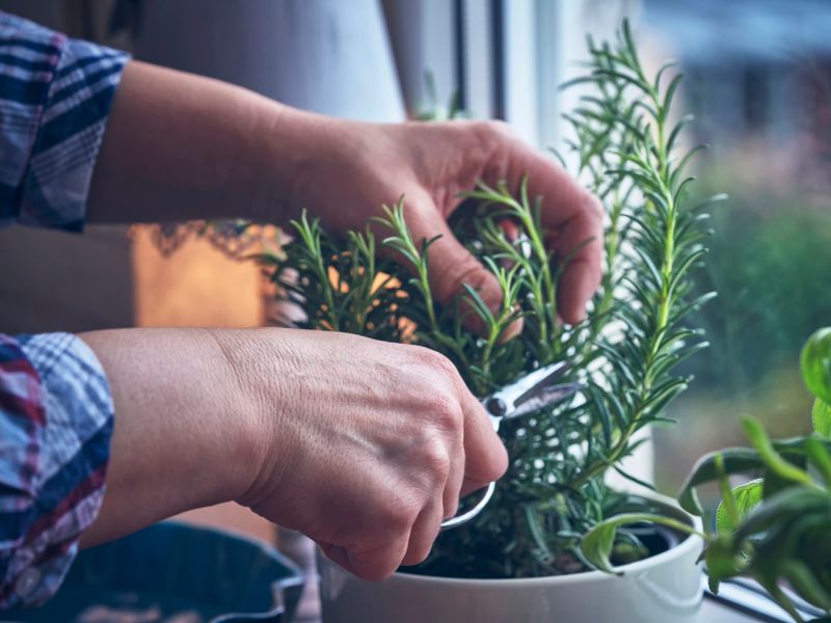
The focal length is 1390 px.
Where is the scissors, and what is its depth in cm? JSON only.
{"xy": [518, 407], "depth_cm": 55.5}
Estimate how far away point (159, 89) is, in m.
0.686
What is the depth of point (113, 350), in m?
0.474
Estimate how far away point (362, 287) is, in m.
0.564
